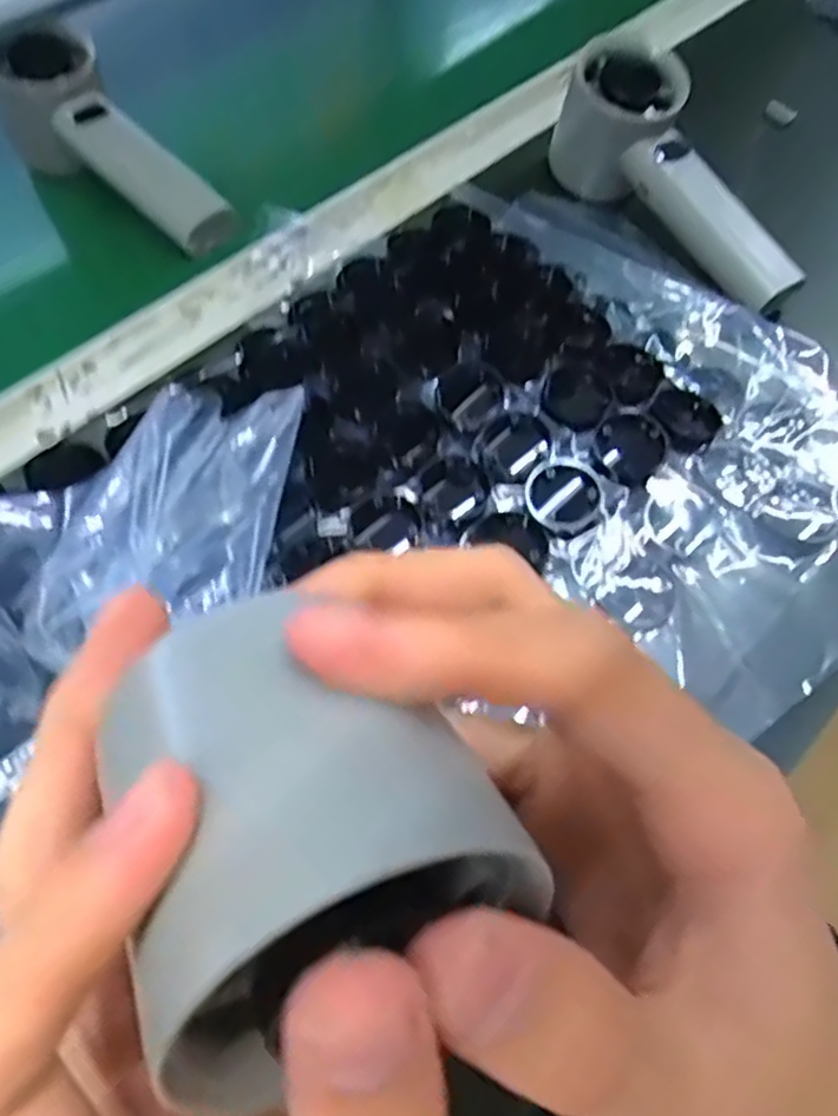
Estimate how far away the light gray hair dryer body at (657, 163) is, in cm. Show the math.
Edge pixels: (559, 114), (804, 276)
Actual span ≈ 15.0 cm
Span in the image = √((804 - 559)² + (276 - 114)²) = 294 px
Focal length ≈ 790 px
Distance = focal length · actual span / span in the image = 790 · 15.0 / 294 = 40.3 cm
